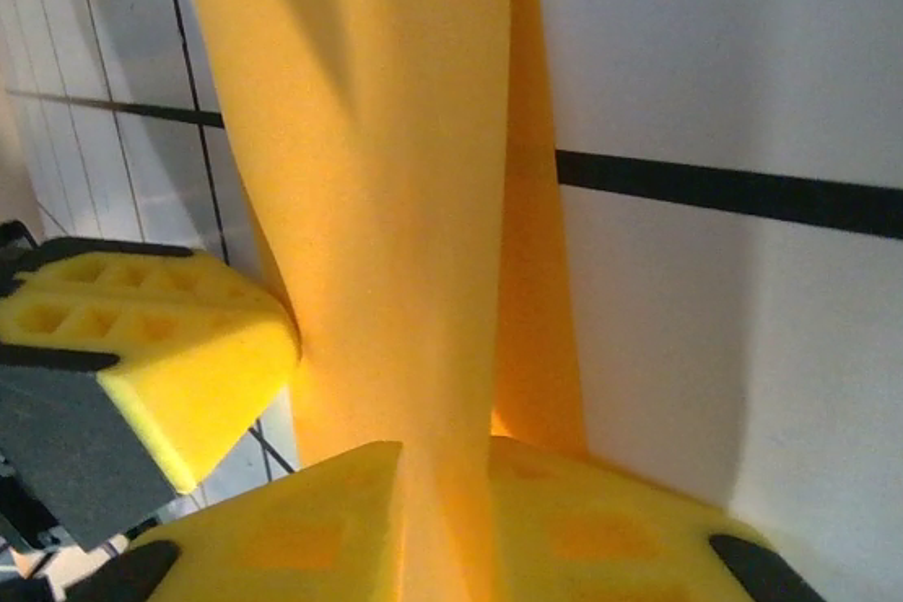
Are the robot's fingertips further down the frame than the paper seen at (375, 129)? Yes
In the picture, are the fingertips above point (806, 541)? Yes
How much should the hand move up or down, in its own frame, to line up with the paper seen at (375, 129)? Up by 4.3 centimetres
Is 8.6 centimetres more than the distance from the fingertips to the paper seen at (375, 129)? Yes
